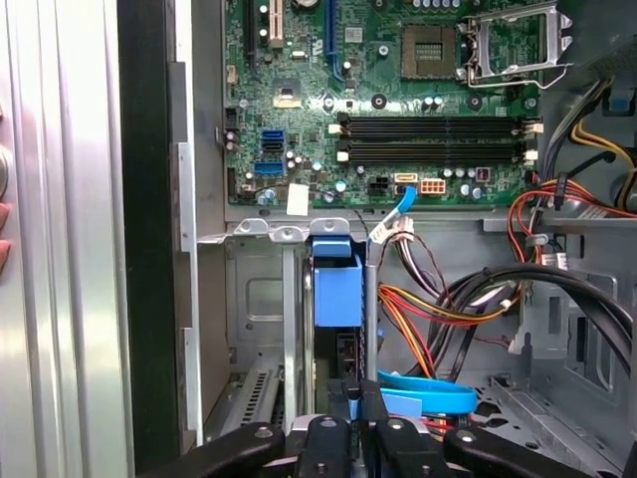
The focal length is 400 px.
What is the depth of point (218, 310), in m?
0.301
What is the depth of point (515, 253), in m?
0.303
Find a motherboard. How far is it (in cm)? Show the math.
Pixel: (352, 104)
Edge pixels: (225, 103), (537, 103)
Span in pixels = 537 − 225 = 312 px
Physical span ≈ 24.5 cm
Depth = focal length × physical span / span in pixels = 400 × 24.5 / 312 = 31.4 cm
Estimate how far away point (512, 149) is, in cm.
30.3
